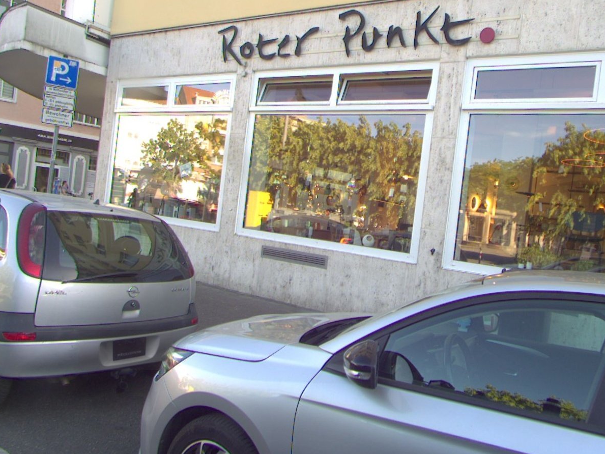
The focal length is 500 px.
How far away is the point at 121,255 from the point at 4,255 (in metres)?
0.79

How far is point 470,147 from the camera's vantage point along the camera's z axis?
6.46 m

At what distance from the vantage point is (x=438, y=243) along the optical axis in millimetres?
6297

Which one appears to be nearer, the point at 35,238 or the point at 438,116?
the point at 35,238

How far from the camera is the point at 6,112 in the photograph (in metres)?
25.1

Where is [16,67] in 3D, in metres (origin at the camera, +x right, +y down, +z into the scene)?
(-5.92, -3.21, 11.16)

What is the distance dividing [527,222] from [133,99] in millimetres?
8896

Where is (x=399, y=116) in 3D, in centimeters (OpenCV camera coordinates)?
(136, -148, 692)

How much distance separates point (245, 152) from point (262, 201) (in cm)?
87

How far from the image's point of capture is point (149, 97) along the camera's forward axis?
440 inches

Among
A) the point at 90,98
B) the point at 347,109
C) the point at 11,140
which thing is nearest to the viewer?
the point at 347,109

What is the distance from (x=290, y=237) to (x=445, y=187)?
2591mm

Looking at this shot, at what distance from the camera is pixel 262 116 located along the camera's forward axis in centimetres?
844

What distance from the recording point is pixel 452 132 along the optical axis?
626cm

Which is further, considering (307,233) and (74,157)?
(74,157)

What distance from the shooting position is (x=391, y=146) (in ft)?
40.6

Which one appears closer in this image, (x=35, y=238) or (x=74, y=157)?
(x=35, y=238)

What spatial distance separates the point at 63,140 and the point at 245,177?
838 inches

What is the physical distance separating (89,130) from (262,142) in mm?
21245

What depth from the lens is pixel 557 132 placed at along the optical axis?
9.00 metres

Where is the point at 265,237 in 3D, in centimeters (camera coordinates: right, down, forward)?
(-56, 16, 806)

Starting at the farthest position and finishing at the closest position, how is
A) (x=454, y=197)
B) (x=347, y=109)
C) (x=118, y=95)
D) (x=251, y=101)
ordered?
1. (x=118, y=95)
2. (x=251, y=101)
3. (x=347, y=109)
4. (x=454, y=197)

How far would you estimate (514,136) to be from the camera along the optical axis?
11.0m
